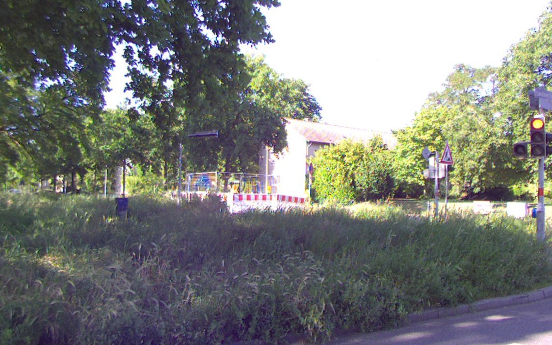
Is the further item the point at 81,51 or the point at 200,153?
the point at 200,153

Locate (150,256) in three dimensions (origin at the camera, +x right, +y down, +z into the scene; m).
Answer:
(-1.49, 0.95, 5.84)

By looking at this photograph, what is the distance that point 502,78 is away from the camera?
35663mm

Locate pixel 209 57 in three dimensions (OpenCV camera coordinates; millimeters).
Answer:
(-805, -1333, 6039)

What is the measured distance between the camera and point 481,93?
57.5 m

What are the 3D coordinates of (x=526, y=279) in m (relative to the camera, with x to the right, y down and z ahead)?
(3.92, 1.61, 8.07)

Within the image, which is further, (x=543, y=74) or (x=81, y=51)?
(x=543, y=74)

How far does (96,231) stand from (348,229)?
454 cm

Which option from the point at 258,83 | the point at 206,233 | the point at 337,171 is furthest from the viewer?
the point at 337,171

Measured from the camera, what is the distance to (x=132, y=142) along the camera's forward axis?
128 feet

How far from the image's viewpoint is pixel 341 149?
4862 centimetres

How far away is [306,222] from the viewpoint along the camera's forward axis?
8.87 meters

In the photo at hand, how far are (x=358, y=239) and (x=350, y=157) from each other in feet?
133

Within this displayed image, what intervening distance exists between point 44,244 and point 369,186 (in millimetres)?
41295

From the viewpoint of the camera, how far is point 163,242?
6.69 meters

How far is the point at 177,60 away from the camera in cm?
688

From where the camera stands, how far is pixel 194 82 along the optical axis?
7.25 meters

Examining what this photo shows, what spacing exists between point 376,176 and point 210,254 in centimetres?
3971

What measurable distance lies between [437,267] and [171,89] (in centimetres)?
458

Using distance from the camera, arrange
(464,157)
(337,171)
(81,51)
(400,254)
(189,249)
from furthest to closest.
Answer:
(337,171), (464,157), (189,249), (400,254), (81,51)

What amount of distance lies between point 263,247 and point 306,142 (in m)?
51.8

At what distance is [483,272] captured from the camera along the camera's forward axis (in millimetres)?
7571

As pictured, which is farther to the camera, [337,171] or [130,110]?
[337,171]
